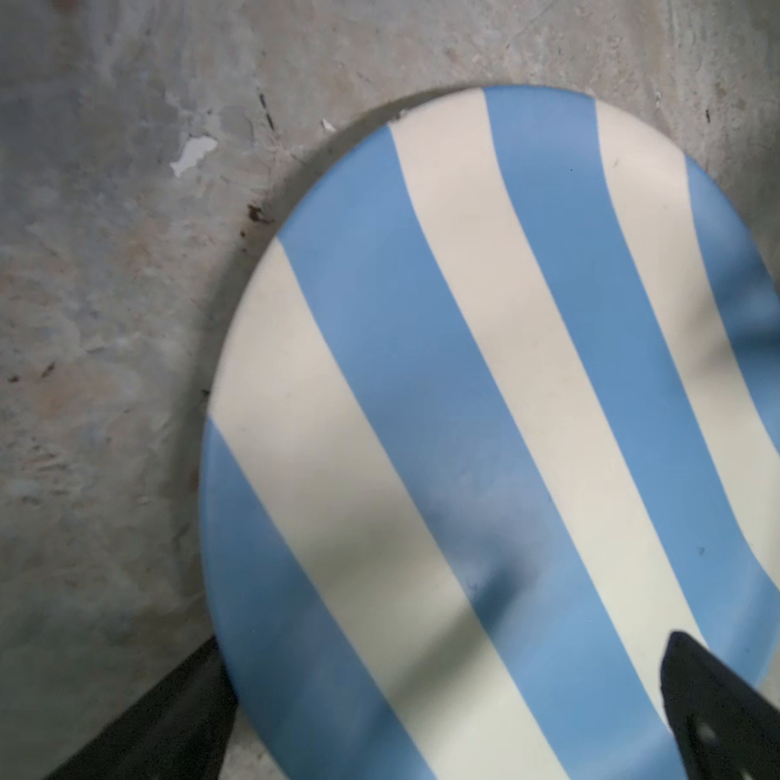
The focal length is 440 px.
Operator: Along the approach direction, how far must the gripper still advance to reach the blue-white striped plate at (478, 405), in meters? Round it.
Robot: 0.04m along the approach axis.
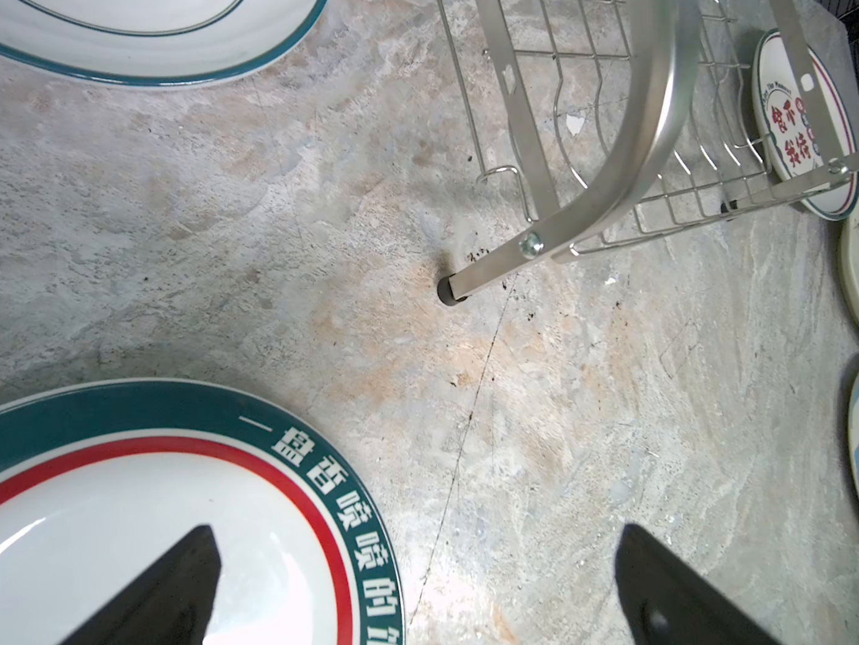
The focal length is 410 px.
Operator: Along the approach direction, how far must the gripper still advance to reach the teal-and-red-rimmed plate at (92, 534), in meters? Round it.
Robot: 0.04m along the approach axis.
